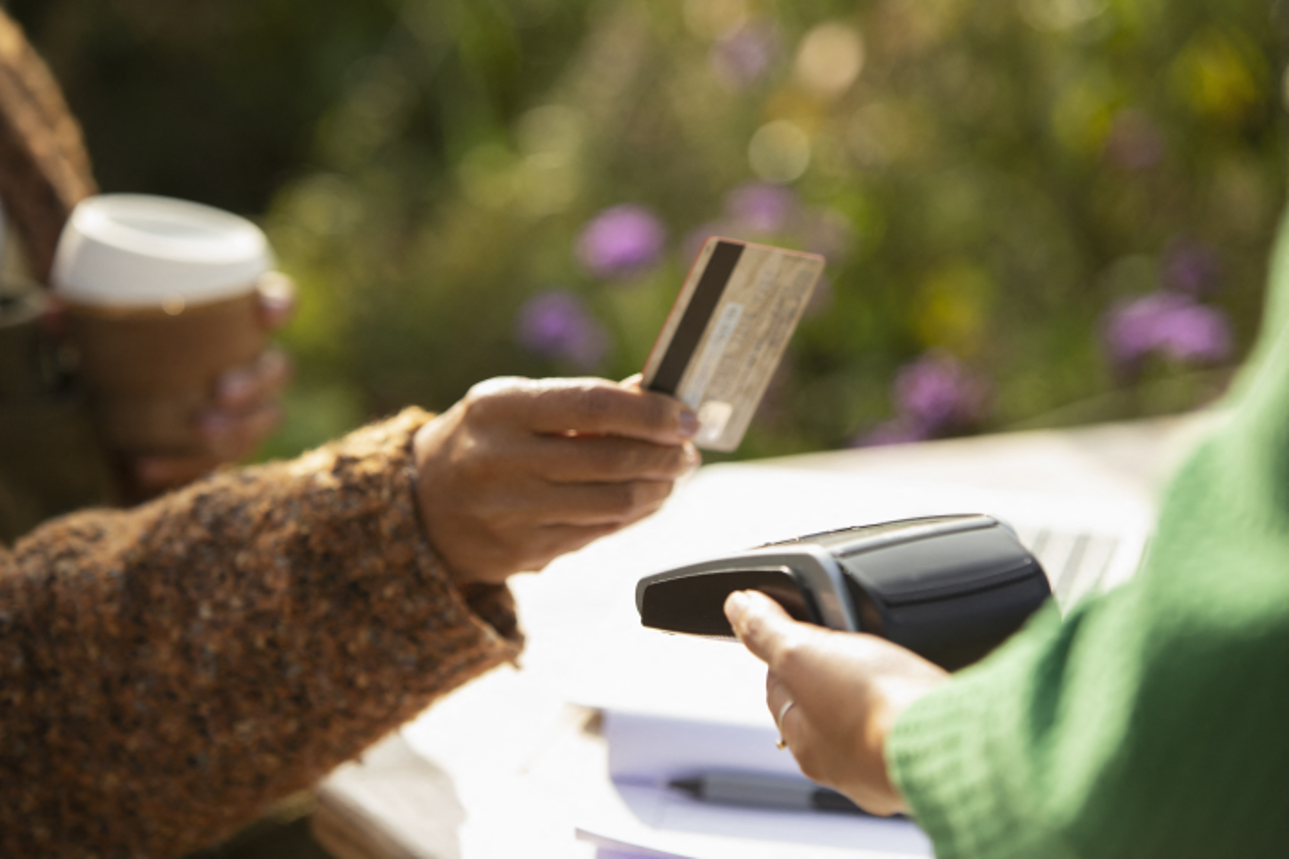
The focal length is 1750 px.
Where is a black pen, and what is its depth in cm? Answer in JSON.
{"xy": [765, 793], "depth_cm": 70.3}
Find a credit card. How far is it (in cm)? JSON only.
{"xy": [731, 333], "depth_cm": 69.2}
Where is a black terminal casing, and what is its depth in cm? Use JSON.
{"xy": [872, 584], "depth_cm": 58.3}
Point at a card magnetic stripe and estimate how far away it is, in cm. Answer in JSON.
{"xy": [697, 317], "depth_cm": 68.1}
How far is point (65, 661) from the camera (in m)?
0.756
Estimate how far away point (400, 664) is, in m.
0.738
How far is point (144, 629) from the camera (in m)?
0.753
